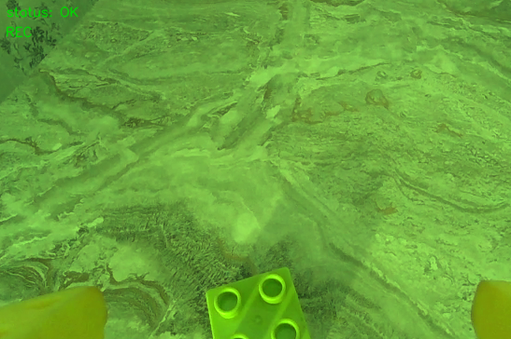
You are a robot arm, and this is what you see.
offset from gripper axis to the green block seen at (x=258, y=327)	0.009 m to the left, then 0.031 m down
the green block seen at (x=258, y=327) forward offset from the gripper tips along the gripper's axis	0.019 m
